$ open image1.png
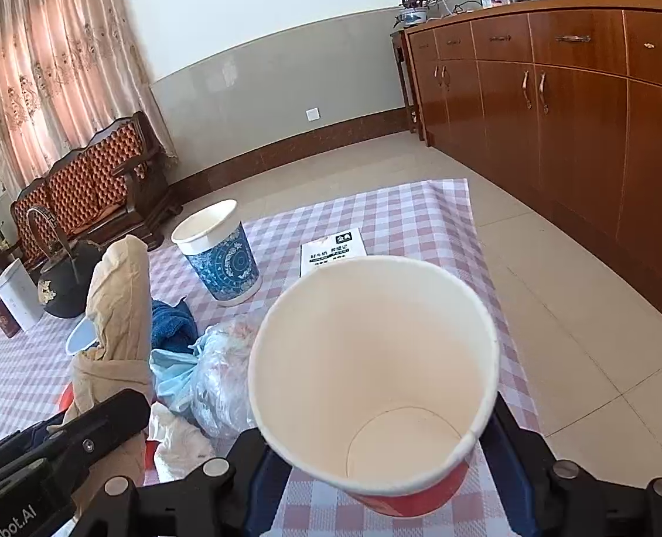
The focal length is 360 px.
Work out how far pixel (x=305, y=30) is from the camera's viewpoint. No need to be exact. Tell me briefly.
The camera is 82in from pixel (x=305, y=30).
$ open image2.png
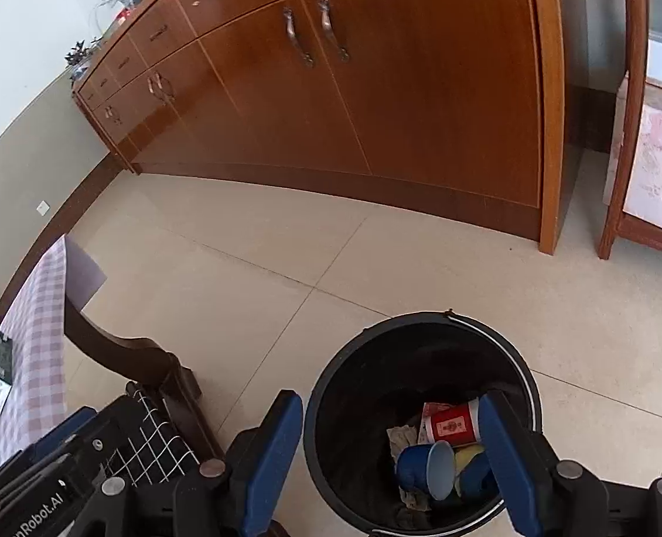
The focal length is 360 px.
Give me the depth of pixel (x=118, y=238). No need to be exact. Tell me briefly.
61in, roughly.
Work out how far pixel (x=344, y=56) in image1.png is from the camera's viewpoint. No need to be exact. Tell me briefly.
Depth: 86in.
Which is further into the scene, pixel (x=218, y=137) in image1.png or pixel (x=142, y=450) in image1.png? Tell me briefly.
Pixel (x=218, y=137) in image1.png is the farther one.
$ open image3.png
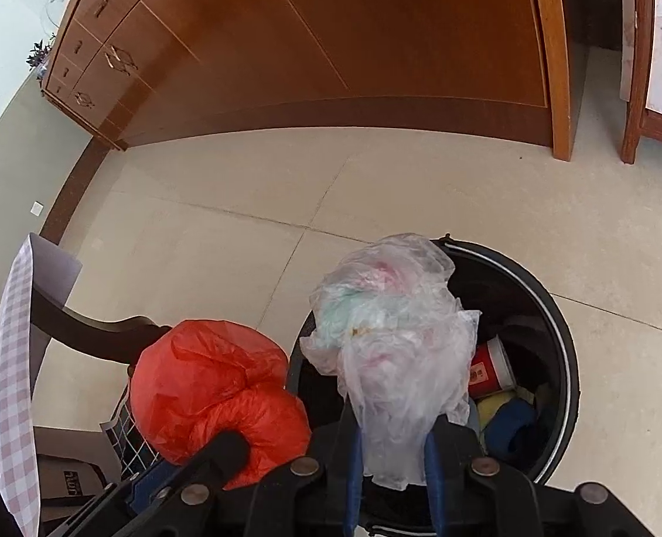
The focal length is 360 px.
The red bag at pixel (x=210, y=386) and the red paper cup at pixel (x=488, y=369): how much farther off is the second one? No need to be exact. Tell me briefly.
Looks like 8in.
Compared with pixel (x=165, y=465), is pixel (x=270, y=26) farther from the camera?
Yes
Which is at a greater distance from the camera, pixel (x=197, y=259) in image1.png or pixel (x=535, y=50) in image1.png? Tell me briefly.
Pixel (x=535, y=50) in image1.png is deeper.
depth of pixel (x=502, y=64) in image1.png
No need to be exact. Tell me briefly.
That's 39in.
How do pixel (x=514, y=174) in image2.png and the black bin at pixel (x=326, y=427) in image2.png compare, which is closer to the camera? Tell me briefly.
The black bin at pixel (x=326, y=427) in image2.png is nearer.
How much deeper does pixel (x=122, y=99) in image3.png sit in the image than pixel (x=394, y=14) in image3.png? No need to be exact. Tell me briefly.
Pixel (x=122, y=99) in image3.png sits 29in further back.
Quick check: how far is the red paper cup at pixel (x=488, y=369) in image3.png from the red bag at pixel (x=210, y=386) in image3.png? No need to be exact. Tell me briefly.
About 12in.
